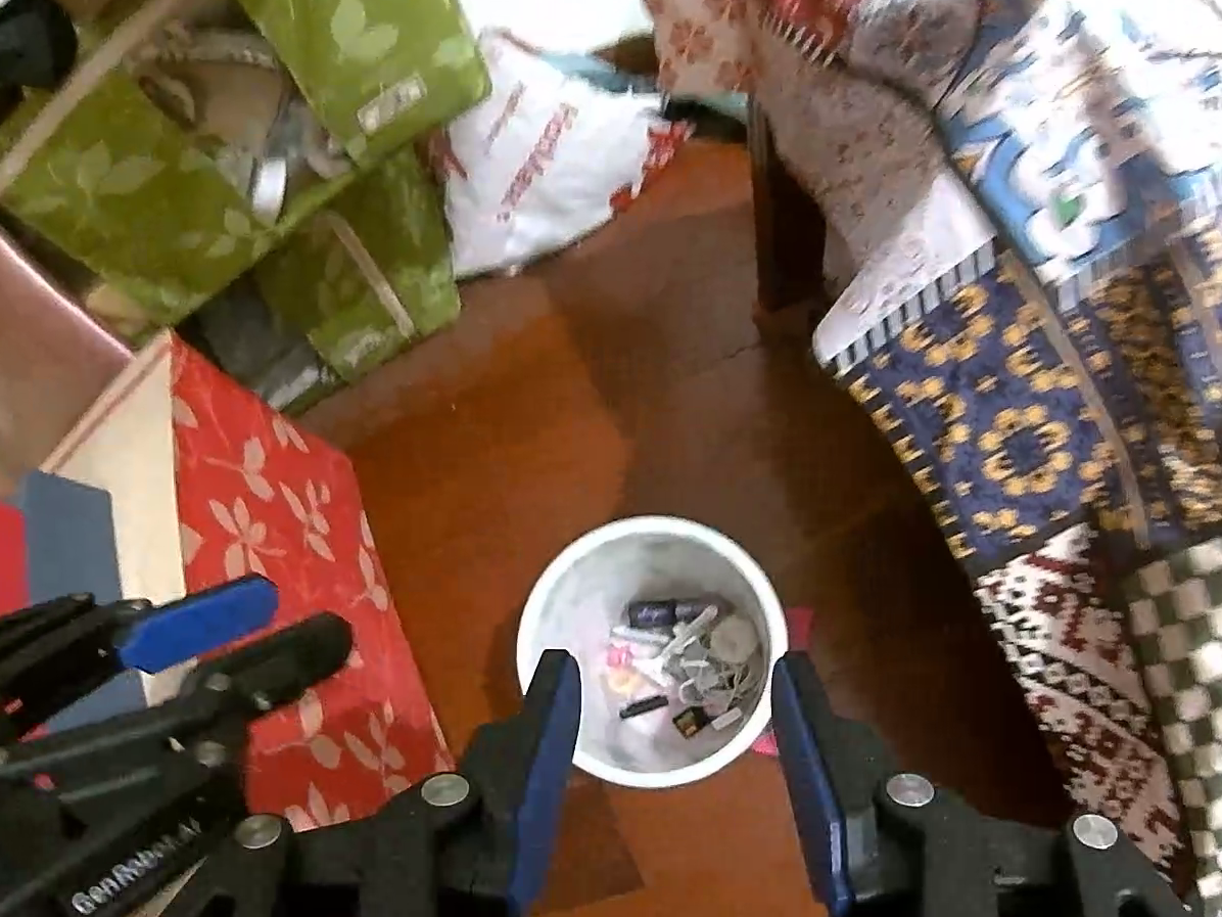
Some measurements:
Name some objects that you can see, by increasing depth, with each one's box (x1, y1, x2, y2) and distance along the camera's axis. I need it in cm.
1. red floral box: [46, 335, 451, 828]; 40.8 cm
2. white plastic bowl: [516, 516, 788, 788]; 49.5 cm
3. white plastic bag: [434, 30, 688, 278]; 66.3 cm

